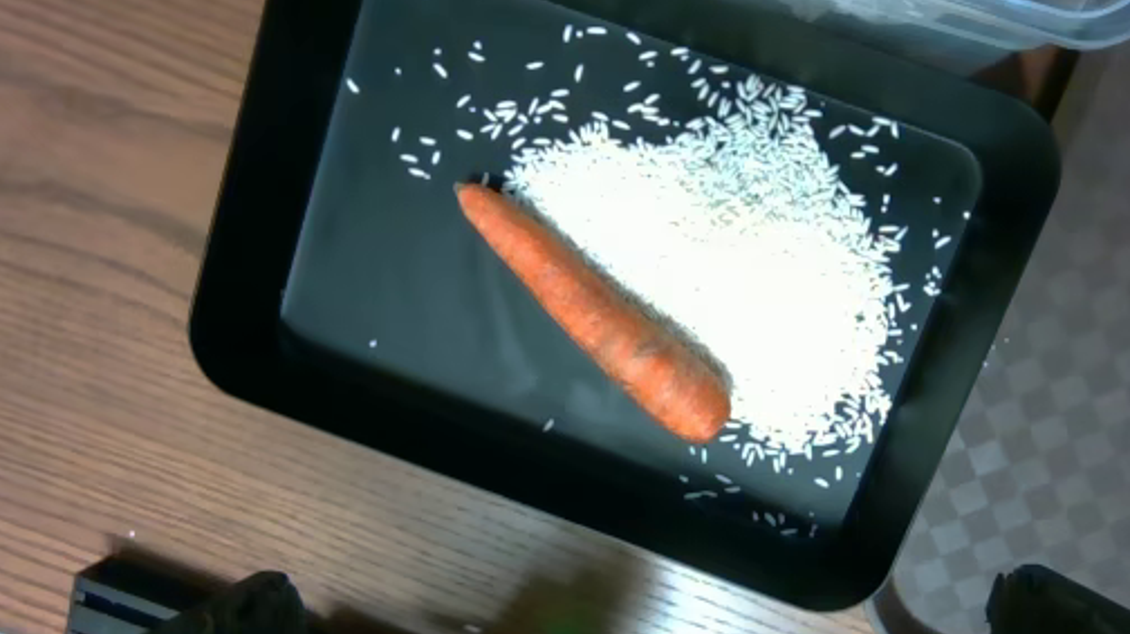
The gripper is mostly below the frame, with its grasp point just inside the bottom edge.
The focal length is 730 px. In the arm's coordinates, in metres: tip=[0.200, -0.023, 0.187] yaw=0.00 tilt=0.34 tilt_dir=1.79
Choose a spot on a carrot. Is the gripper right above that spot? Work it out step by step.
Carrot: pixel (664, 375)
Where the gripper would land: (674, 385)
Gap right in the image ≈ -0.003 m
Gap up in the image ≈ 0.004 m
Image right, in the arm's axes = (cos(yaw), sin(yaw)) = (cos(0.00), sin(0.00)) = (1.000, 0.000)
Image up, in the arm's axes = (-sin(yaw), cos(yaw)) = (0.000, 1.000)
Move = gap right × image right + gap up × image up = -0.003 × (1.000, 0.000) + 0.004 × (0.000, 1.000) = (-0.003, 0.004) m
Target = tip + move = (0.200, -0.023) + (-0.003, 0.004) = (0.197, -0.019) m
Length of the move = √((-0.003)² + 0.004²) = 0.005 m
Lined up (within 0.02 m)? 0.005 < 0.02, so yes
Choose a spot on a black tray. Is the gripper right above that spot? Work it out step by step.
Black tray: pixel (285, 352)
Where the gripper would land: (674, 385)
Gap right in the image ≈ -0.163 m
Gap up in the image ≈ 0.005 m
Image right, in the arm's axes = (cos(yaw), sin(yaw)) = (cos(0.00), sin(0.00)) = (1.000, 0.000)
Image up, in the arm's axes = (-sin(yaw), cos(yaw)) = (0.000, 1.000)
Move = gap right × image right + gap up × image up = -0.163 × (1.000, 0.000) + 0.005 × (0.000, 1.000) = (-0.163, 0.005) m
Target = tip + move = (0.200, -0.023) + (-0.163, 0.005) = (0.037, -0.018) m
Length of the move = √((-0.163)² + 0.005²) = 0.163 m
Lined up (within 0.02 m)? 0.163 ≥ 0.02, so no
